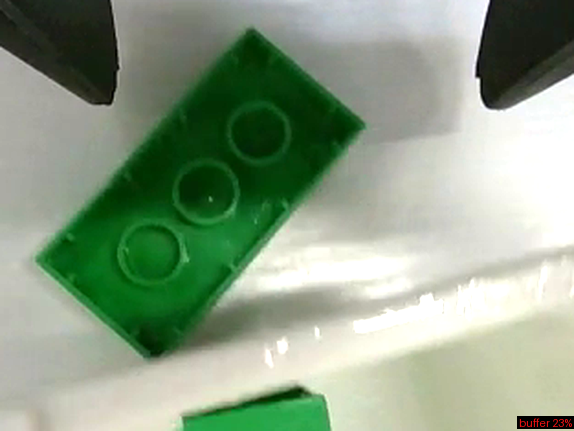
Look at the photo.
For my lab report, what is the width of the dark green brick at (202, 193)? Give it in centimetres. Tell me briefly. Just about 3.1 cm.
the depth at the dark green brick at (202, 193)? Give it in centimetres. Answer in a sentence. The camera is 14.0 cm from the dark green brick at (202, 193).
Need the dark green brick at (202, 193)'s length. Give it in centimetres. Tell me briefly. Around 6.2 cm, longest side.
